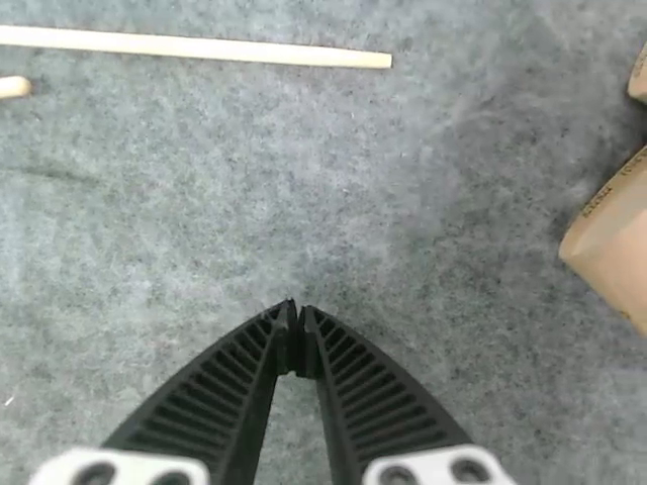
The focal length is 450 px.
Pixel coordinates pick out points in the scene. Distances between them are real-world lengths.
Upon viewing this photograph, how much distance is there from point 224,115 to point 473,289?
95 mm

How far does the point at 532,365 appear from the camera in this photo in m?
0.139

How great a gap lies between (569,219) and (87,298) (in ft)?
0.490

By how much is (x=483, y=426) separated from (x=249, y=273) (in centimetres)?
8.4

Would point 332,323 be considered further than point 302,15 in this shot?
No

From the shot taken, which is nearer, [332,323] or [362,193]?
[332,323]

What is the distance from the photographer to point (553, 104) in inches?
5.82

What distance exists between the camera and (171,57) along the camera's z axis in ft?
0.479

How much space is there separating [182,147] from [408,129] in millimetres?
72

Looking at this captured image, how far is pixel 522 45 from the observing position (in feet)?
0.491

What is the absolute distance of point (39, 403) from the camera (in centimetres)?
13.2

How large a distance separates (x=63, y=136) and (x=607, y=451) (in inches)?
7.55

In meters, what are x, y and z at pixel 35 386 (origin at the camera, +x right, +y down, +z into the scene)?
(-0.087, 0.042, 0.132)

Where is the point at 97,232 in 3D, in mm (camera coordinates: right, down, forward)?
(-72, -3, 139)

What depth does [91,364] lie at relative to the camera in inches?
5.27

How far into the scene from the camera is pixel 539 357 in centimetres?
13.9

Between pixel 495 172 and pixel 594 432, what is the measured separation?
3.33 inches

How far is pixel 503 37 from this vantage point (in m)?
0.150

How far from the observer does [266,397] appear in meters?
0.105

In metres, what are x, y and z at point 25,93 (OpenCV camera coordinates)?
(-0.094, -0.046, 0.139)
